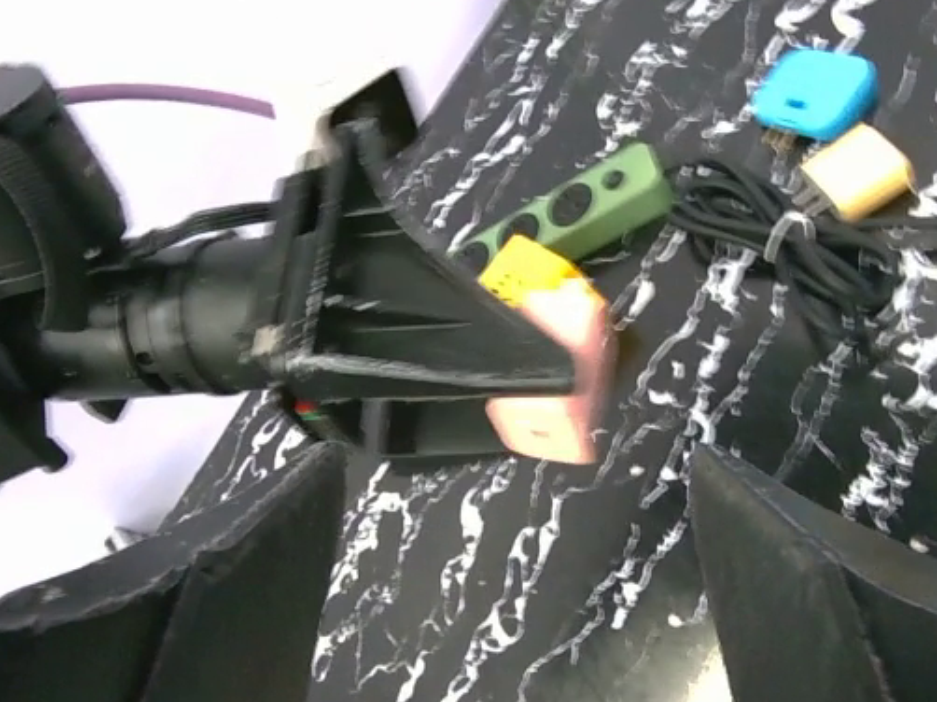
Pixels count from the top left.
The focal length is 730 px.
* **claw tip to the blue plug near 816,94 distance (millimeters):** 416
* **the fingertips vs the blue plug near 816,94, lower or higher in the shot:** lower
